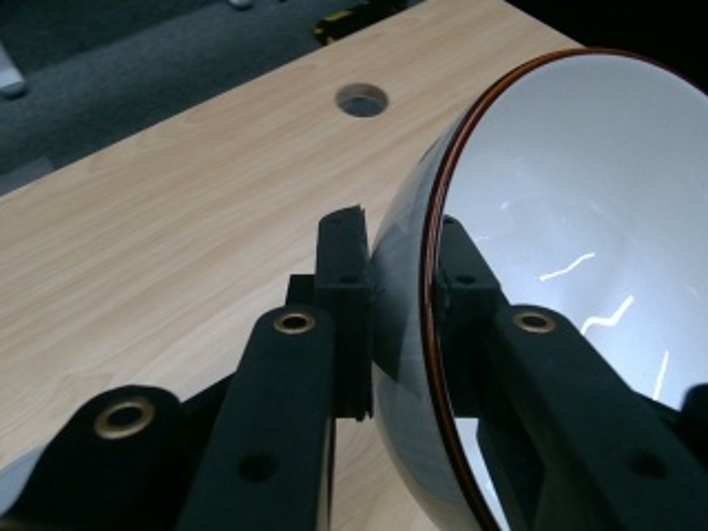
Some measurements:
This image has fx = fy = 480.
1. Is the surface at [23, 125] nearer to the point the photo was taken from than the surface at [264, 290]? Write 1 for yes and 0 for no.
0
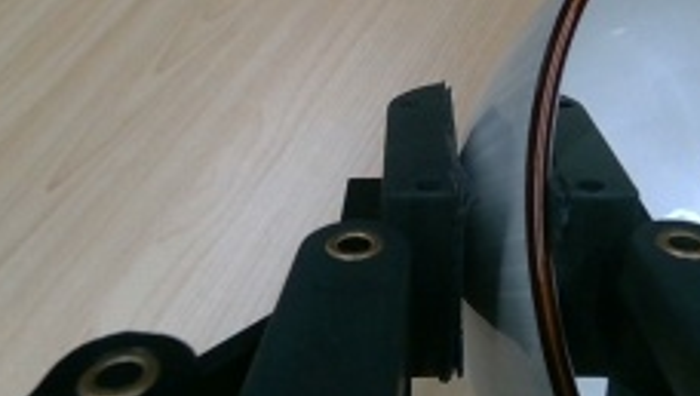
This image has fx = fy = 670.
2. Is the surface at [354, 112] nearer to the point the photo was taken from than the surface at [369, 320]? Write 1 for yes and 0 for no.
0
